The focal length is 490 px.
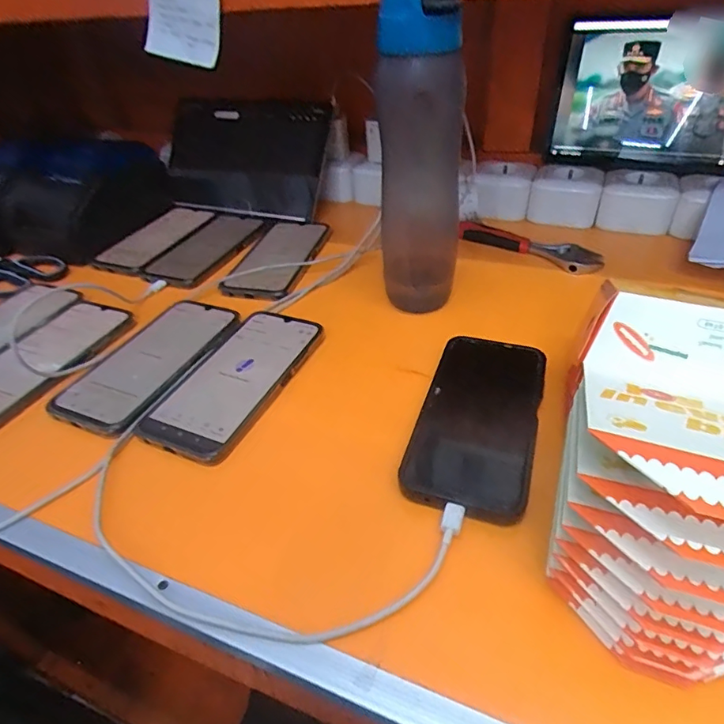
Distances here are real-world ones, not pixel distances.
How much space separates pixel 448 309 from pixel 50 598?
2.672ft

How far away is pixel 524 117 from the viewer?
0.63m

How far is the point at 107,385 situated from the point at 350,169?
45.6 centimetres

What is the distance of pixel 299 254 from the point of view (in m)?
0.57

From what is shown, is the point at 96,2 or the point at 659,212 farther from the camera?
the point at 96,2

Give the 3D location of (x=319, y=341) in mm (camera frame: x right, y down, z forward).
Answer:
(-38, -19, 444)

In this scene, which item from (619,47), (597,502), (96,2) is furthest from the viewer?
(96,2)

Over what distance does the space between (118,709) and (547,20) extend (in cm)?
121.0

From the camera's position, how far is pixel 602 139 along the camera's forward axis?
60.7cm

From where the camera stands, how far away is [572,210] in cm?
60.8

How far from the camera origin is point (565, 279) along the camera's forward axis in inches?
20.27

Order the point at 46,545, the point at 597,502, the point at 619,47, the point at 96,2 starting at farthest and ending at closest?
1. the point at 96,2
2. the point at 619,47
3. the point at 46,545
4. the point at 597,502

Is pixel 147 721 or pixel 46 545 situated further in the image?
pixel 147 721

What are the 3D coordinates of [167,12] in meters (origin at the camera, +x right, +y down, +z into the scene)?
(-0.176, -0.316, 0.446)

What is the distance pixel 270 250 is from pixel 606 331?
390mm

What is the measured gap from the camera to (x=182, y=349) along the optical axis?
17.10 inches

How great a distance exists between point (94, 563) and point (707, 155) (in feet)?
2.38

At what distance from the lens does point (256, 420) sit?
14.84 inches

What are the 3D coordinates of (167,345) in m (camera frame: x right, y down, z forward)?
(-0.173, -0.014, 0.440)

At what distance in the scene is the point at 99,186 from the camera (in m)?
0.57

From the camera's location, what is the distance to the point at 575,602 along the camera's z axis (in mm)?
253

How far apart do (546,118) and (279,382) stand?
0.50 metres

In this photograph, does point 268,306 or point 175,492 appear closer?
point 175,492
